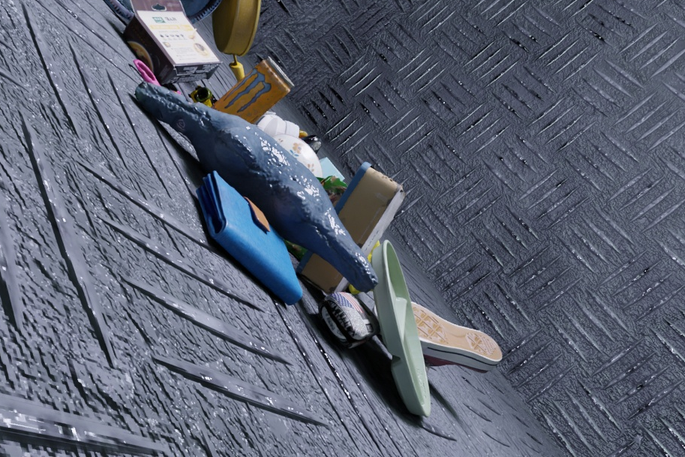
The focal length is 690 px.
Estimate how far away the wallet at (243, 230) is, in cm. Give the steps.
Edges: (196, 192), (301, 288)
Actual size ≈ 14.9 cm
Apparent size = √((301 − 196)² + (288 − 192)²) = 142 px
Distance = focal length × actual size / apparent size = 690 × 14.9 / 142 = 72.4 cm
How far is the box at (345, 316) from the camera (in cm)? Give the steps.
Edges: (327, 295), (365, 342)
Actual size ≈ 7.4 cm
Apparent size = √((365 − 327)² + (342 − 295)²) = 60 px
Distance = focal length × actual size / apparent size = 690 × 7.4 / 60 = 85.1 cm
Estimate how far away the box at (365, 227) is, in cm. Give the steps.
Edges: (386, 175), (317, 287)
Actual size ≈ 17.0 cm
Apparent size = √((386 − 317)² + (287 − 175)²) = 132 px
Distance = focal length × actual size / apparent size = 690 × 17.0 / 132 = 88.9 cm
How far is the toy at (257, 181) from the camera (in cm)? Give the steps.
Edges: (148, 83), (376, 286)
Actual size ≈ 36.3 cm
Apparent size = √((376 − 148)² + (286 − 83)²) = 305 px
Distance = focal length × actual size / apparent size = 690 × 36.3 / 305 = 82.1 cm
